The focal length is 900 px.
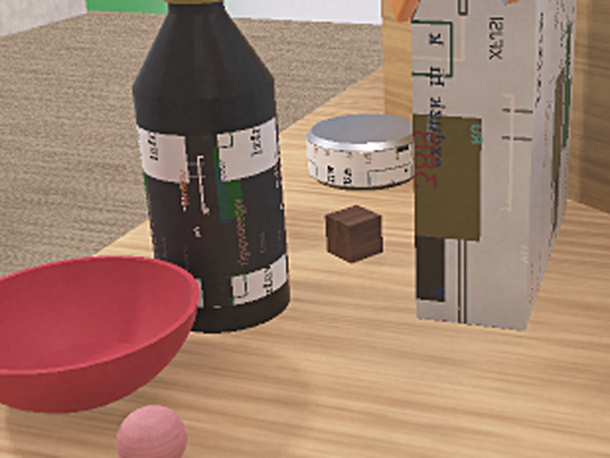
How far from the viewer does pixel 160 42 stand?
0.430 meters

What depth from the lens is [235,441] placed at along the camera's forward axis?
0.381m

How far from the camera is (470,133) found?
412 millimetres

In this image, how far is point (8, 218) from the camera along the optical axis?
2.640m

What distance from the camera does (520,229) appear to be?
421 millimetres

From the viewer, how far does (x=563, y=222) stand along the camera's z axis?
56.5cm

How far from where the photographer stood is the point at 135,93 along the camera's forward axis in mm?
437

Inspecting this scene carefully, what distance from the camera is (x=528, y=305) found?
442mm
